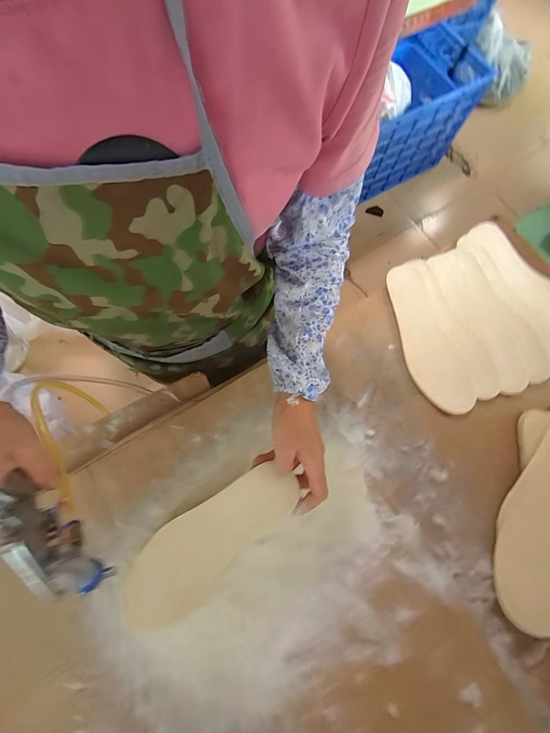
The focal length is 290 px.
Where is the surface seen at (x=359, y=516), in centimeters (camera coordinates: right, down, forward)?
(11.4, 20.4, 40.0)

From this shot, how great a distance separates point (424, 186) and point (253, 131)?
1.784 meters

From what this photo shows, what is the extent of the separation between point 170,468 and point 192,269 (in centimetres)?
29.5

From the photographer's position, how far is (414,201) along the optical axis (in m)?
1.500

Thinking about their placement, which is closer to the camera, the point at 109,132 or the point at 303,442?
the point at 109,132

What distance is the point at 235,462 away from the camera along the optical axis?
0.405 metres

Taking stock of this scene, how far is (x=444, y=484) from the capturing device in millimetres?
451

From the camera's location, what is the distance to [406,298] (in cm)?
52.9

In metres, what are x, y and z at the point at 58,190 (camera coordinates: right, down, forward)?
(-0.120, -0.098, 0.164)

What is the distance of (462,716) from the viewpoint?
0.333 metres

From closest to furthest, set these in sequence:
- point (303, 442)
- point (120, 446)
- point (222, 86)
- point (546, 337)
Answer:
point (222, 86) → point (303, 442) → point (120, 446) → point (546, 337)

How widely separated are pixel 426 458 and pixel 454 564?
0.148 metres

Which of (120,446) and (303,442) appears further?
(120,446)

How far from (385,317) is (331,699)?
0.524 metres

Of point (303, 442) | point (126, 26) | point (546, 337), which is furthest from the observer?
point (546, 337)

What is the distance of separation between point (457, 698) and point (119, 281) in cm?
56.1

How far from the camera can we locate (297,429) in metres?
0.313

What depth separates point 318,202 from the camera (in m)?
0.279

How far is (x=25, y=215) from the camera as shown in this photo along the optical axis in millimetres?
172

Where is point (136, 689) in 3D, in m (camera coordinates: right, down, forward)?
(-0.162, 0.377, 0.344)

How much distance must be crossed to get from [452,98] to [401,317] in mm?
1291

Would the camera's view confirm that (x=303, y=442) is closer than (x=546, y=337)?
Yes

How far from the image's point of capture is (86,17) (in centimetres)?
11.7
